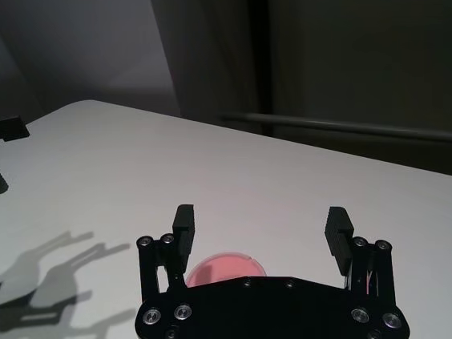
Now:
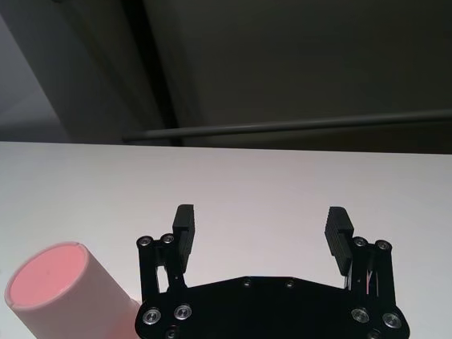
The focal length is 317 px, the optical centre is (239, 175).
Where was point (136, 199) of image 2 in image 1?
[260, 196]
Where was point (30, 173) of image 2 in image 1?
[147, 142]
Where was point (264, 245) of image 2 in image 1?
[416, 288]
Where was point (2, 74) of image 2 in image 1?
[133, 38]
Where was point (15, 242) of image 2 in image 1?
[139, 214]
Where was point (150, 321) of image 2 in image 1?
on the gripper
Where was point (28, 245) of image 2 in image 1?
[151, 220]
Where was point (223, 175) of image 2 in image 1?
[357, 188]
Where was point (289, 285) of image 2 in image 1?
on the gripper
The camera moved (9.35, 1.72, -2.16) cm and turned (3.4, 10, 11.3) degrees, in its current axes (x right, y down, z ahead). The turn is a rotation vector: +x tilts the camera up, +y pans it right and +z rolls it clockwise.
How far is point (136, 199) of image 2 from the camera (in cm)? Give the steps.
Same point in image 1: (260, 196)
Lens distortion: small
Corrected for the turn = (260, 196) rotated by (-3.4, -10, -11.3) degrees = (210, 216)
Parallax in x = 210 - 136 = 74 px
Pixels from centre = 210 - 239 = -29 px
Depth = (focal length * move right - pixels from centre * move ahead) / parallax = (317 * 9.35 - (-29) * (-2.16)) / 74 = (2963.95 - 62.64) / 74 = 2901.31 / 74 = 39.2 cm
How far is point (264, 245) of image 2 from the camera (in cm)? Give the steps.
Same point in image 1: (416, 288)
Lens distortion: small
Corrected for the turn = (416, 288) rotated by (-3.4, -10, -11.3) degrees = (371, 270)
Parallax in x = 371 - 264 = 107 px
Pixels from centre = 371 - 239 = 132 px
Depth = (focal length * move right - pixels from centre * move ahead) / parallax = (317 * 9.35 - 132 * (-2.16)) / 107 = (2963.95 - (-285.12)) / 107 = 3249.07 / 107 = 30.4 cm
